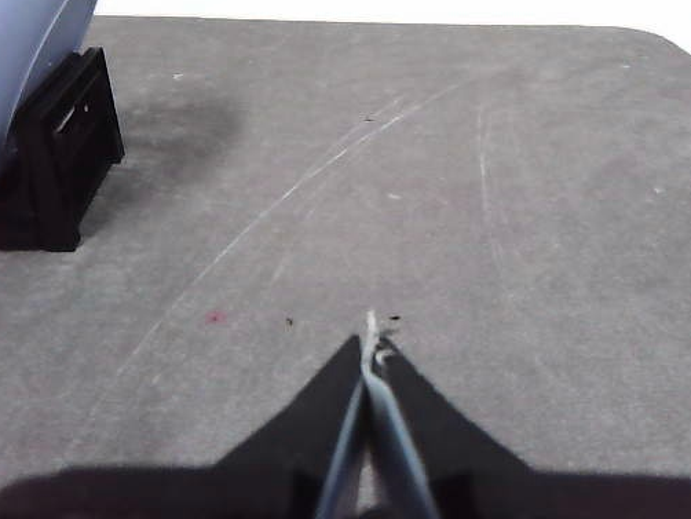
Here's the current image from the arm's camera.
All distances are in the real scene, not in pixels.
Query: From the spot at (584,450), how far is the spot at (175,439)? Answer in a sentence.
Result: In the real scene, the spot at (584,450) and the spot at (175,439) are separated by 16.4 centimetres, point to point.
Query: Check which of the spot at (523,39) and the spot at (175,439) is farther from the camera. Answer in a sentence.
Result: Between the spot at (523,39) and the spot at (175,439), the more distant from the lens is the spot at (523,39).
Query: Say whether the spot at (11,377) is located less than 20 centimetres from the camera that shot this. Return a boolean.
Result: false
Query: Give an estimate of the distance between the spot at (66,504) and the spot at (11,377). Answer in a sentence.
Result: The spot at (66,504) and the spot at (11,377) are 25.3 centimetres apart.
Query: Camera distance of the spot at (311,424)? Answer in a sentence.
Result: Looking through the camera, the spot at (311,424) is about 9.1 centimetres away.
Query: So how far away from us is the spot at (66,504) in this picture? Answer in a sentence.
Result: The estimated depth of the spot at (66,504) from the camera is 5.5 centimetres.
